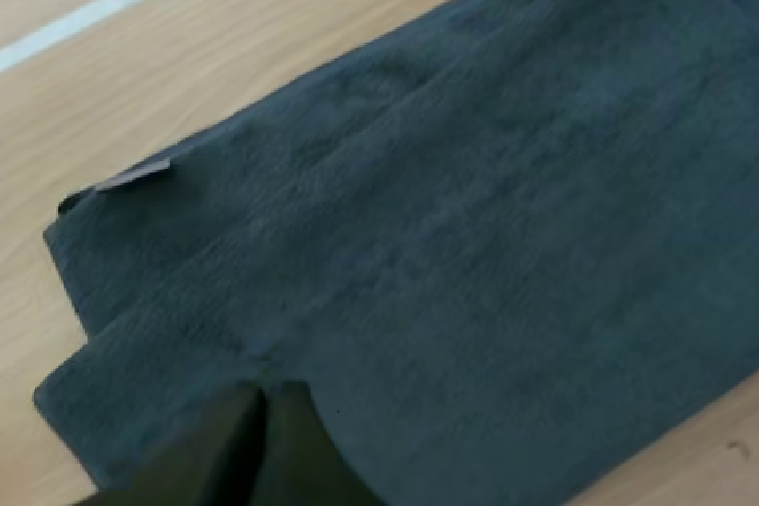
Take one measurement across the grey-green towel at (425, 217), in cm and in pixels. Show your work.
True span ≈ 23.8 cm
Endpoints: (341, 58), (572, 494)
Apparent span = √((572 − 341)² + (494 − 58)²) = 493 px
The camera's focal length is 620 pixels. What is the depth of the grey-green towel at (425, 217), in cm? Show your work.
Distance from the camera = focal length × true span / apparent span = 620 × 23.8 / 493 = 29.9 cm
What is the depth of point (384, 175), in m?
0.31
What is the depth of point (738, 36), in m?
0.31
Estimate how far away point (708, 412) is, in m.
0.27
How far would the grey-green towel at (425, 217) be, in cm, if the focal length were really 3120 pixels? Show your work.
Distance from the camera = focal length × true span / apparent span = 3120 × 23.8 / 493 = 150.6 cm
